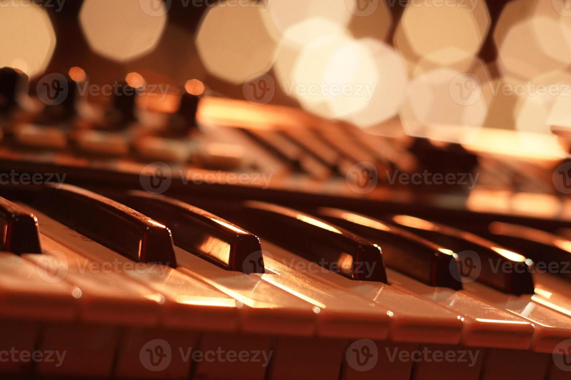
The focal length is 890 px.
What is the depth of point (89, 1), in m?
0.442
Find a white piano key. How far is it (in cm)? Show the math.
Location: (156, 278)
Edge pixels: (21, 204), (237, 326)
Apparent span = √((237 − 21)² + (326 − 204)²) = 248 px
Real span ≈ 7.2 cm
Distance = focal length × real span / apparent span = 890 × 7.2 / 248 = 25.8 cm
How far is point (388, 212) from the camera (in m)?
0.415
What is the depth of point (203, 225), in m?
0.305
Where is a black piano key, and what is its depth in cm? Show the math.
Location: (313, 239)
Edge pixels: (234, 211), (386, 274)
Apparent span = √((386 − 234)² + (274 − 211)²) = 165 px
Real span ≈ 6.2 cm
Distance = focal length × real span / apparent span = 890 × 6.2 / 165 = 33.4 cm
